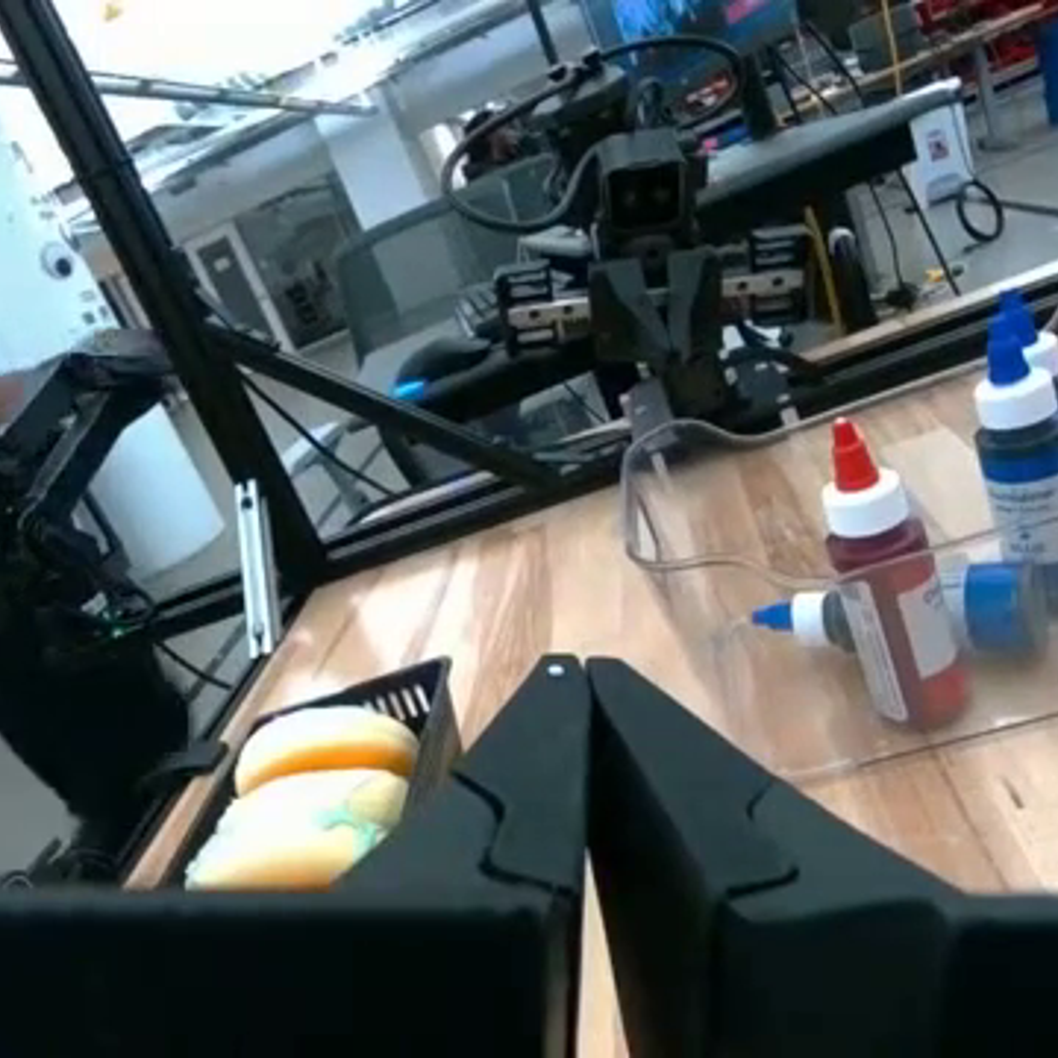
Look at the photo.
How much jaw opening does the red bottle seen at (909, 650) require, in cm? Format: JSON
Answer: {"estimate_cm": 3.4}
